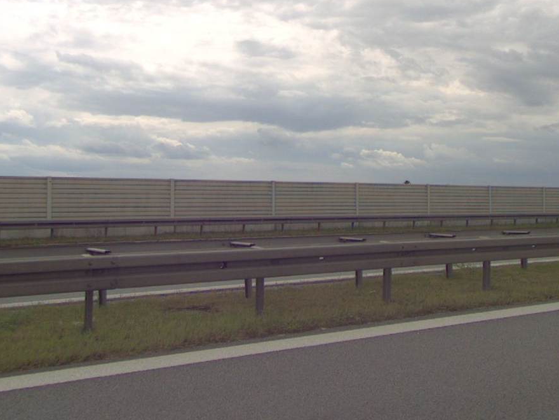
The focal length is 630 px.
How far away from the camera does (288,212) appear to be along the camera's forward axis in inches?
1128

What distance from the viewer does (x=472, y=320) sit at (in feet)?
23.6

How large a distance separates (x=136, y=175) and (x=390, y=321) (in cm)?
1883

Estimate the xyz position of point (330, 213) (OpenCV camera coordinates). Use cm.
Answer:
(218, 14, 2831)

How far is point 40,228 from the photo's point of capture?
910cm

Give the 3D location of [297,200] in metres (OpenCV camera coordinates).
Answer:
(0.78, -0.45, 28.98)

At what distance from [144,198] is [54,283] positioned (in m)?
19.4

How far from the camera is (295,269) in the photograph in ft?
23.0

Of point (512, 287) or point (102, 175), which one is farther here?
point (102, 175)

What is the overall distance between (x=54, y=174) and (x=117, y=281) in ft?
58.7

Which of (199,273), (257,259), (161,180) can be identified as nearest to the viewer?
(199,273)

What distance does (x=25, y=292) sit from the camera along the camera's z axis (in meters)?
5.29

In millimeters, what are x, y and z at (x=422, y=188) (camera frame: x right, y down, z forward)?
(7449, -1143, 33856)

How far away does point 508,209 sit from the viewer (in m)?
35.8

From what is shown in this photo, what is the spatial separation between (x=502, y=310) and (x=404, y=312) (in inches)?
47.7

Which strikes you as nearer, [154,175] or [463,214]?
[154,175]

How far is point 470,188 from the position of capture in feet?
118

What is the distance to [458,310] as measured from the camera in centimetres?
754

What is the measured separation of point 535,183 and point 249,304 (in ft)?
117

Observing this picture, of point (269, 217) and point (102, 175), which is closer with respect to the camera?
point (102, 175)

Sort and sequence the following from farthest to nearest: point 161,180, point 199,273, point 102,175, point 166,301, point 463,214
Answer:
1. point 463,214
2. point 161,180
3. point 102,175
4. point 166,301
5. point 199,273

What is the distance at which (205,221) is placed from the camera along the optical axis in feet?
80.7

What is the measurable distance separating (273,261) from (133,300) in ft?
6.40
